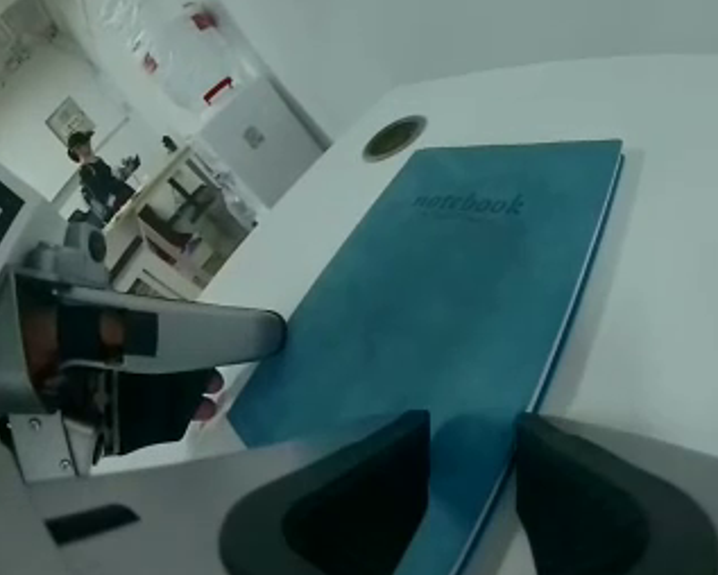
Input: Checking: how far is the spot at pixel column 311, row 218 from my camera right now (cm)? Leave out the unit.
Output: 29.8
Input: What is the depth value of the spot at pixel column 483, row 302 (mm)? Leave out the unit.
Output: 132
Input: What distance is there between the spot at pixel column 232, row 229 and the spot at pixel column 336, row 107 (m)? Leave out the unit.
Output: 2.368
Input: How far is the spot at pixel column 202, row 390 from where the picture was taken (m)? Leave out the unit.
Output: 0.200
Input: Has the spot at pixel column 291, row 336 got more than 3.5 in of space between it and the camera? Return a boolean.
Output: true
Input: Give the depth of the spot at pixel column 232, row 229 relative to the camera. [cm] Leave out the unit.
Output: 306.0
